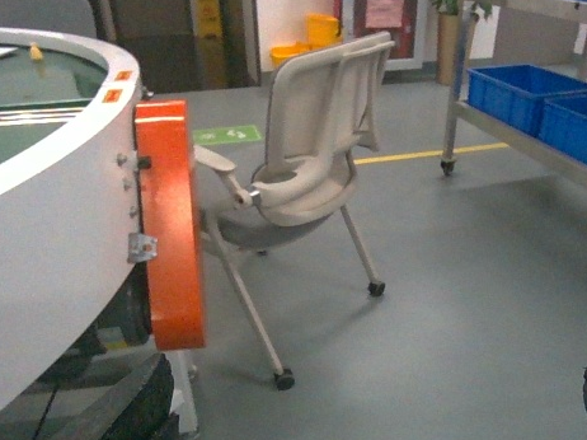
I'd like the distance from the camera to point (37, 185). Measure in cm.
Close to 63.6cm.
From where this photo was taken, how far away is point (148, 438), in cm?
About 9.0cm.
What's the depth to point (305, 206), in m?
That's 1.289m.
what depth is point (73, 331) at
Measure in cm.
Roughly 71.0cm.
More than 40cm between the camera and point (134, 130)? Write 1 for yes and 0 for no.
1
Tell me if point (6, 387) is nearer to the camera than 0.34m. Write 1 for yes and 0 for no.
0
